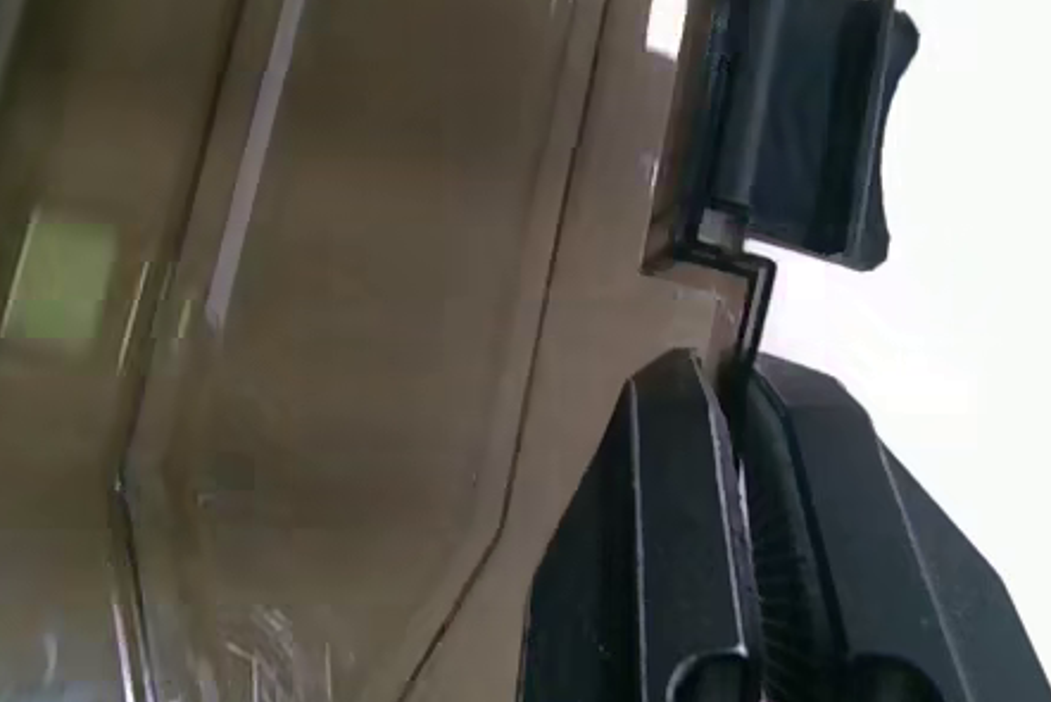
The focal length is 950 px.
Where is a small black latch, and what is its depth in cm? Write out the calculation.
Location: (800, 124)
Endpoints: (683, 45), (902, 76)
Size in the image = sqrt((902 - 683)**2 + (76 - 45)**2) = 221 px
Physical size ~ 2.3 cm
Distance from the camera = focal length * physical size / size in the image = 950 * 2.3 / 221 = 9.9 cm
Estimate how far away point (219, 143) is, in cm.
11.0
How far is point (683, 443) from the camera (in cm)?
7.7
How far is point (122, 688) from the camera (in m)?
0.10
